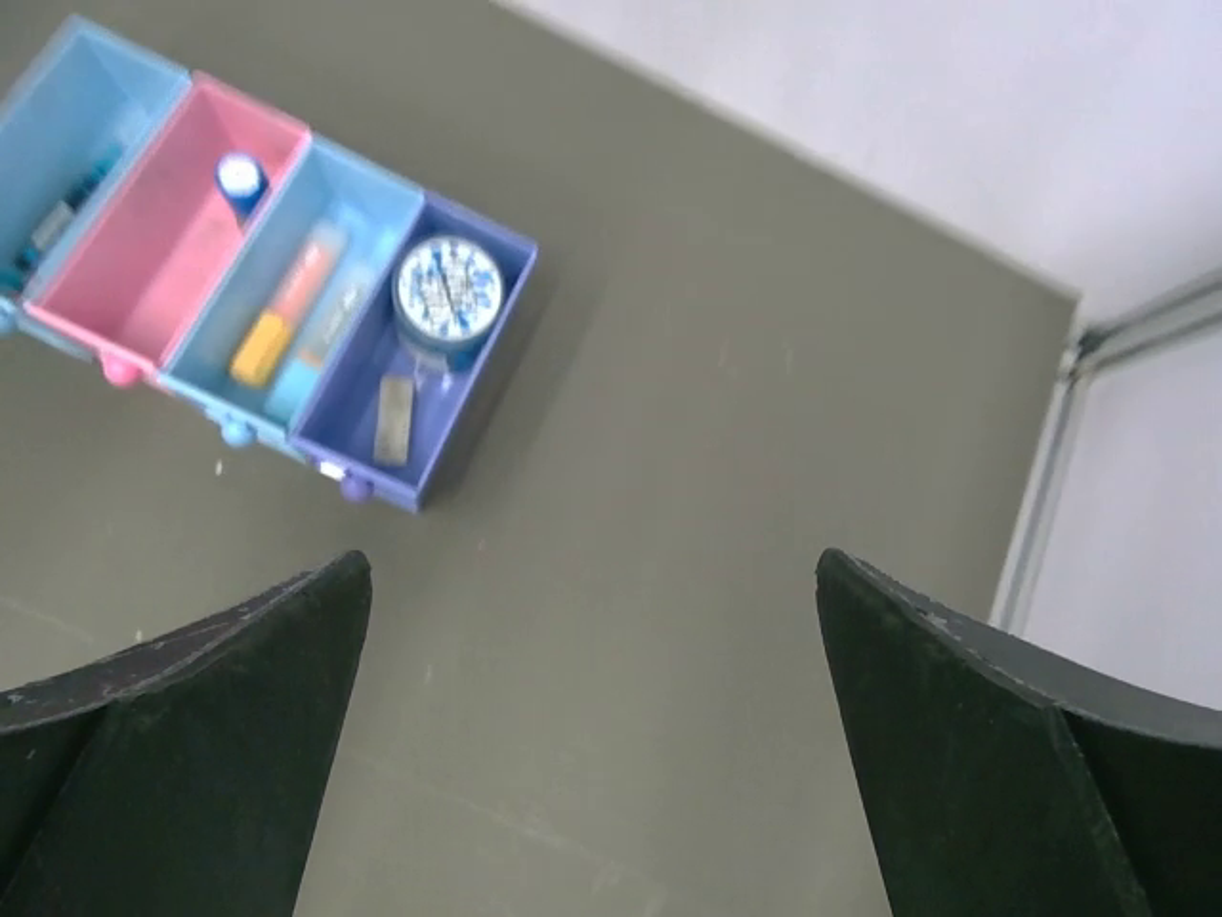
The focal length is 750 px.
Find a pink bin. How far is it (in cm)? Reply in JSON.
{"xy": [146, 268], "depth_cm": 46.2}
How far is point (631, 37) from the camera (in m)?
0.54
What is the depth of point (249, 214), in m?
0.45
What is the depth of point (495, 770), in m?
0.46
